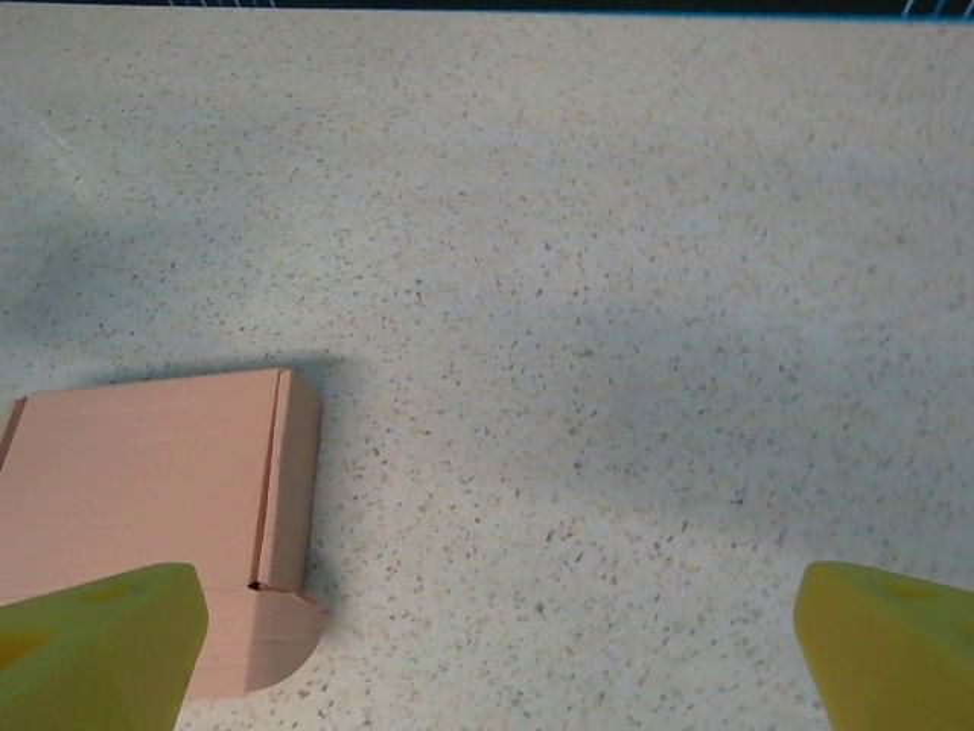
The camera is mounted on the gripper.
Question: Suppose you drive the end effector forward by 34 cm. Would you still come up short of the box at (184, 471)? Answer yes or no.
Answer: No

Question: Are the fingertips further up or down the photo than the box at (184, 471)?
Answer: Down

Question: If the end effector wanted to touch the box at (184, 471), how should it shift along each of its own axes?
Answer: 14.2 cm to the left, 8.9 cm down and 15.5 cm forward

